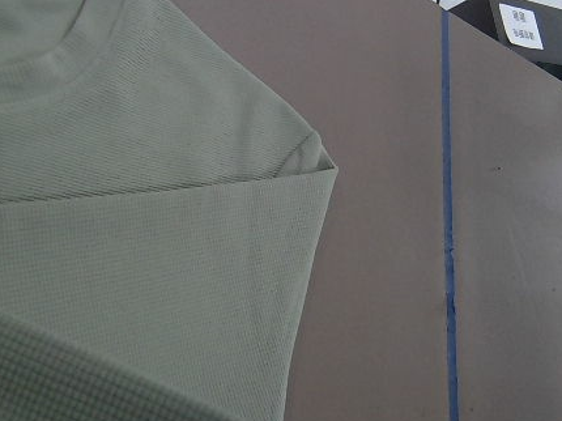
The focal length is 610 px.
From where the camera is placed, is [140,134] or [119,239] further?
[140,134]

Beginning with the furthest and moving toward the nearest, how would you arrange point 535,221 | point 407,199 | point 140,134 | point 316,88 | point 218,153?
point 535,221 > point 407,199 > point 316,88 > point 218,153 > point 140,134

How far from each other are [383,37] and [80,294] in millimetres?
322

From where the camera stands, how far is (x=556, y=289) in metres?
0.578

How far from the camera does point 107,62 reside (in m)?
0.328

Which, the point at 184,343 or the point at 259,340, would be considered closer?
the point at 184,343

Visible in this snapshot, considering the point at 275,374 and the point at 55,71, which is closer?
the point at 55,71

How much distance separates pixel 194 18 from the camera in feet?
1.225

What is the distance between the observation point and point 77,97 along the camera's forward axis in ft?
1.026

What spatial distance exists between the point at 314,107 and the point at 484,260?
8.13 inches

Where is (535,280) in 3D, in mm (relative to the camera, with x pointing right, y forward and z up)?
(230, 559, -63)

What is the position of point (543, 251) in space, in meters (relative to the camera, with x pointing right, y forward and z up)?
(0.245, 0.577, -0.038)

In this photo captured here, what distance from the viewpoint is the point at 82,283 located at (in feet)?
0.967

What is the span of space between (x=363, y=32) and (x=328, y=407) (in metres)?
0.281

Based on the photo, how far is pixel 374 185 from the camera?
44.9 centimetres

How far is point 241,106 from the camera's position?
38.1cm

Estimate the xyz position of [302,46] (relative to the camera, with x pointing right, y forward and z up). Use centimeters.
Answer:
(1.5, 42.9, 11.7)

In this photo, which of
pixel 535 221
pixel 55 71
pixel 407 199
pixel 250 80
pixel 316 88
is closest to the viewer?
pixel 55 71

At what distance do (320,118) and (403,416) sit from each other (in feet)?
0.695

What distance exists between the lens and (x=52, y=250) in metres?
0.289

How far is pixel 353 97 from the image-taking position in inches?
17.84

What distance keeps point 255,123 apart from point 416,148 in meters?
0.162

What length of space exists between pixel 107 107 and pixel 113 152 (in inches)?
0.97
